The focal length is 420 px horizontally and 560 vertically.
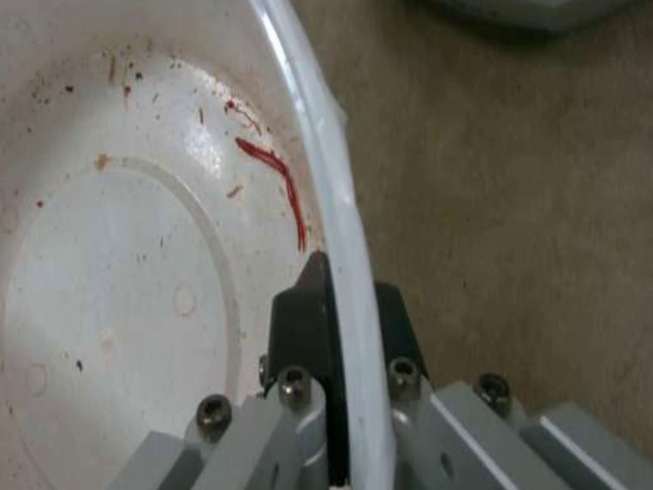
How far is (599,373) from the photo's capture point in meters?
0.648

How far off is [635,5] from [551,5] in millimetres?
169

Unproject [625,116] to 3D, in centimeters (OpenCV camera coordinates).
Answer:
(43.5, -14.1, 64.1)

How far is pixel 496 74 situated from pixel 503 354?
337 mm

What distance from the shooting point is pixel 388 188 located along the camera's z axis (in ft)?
2.452

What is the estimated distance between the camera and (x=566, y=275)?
662 millimetres

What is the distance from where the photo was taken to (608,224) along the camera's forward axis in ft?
2.116

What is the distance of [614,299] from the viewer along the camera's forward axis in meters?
0.642

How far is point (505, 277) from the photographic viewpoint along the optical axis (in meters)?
0.689

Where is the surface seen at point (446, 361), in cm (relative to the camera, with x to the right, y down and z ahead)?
(20.0, 14.7, 71.9)

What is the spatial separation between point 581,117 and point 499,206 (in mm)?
149

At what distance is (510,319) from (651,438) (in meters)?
0.217

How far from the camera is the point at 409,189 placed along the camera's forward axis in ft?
2.418

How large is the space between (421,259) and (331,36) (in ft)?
1.138

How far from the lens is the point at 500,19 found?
0.651 metres

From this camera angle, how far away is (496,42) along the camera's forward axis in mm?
694

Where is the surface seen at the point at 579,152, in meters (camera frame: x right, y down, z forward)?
(0.381, -0.105, 0.658)

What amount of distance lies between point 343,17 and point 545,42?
13.09 inches
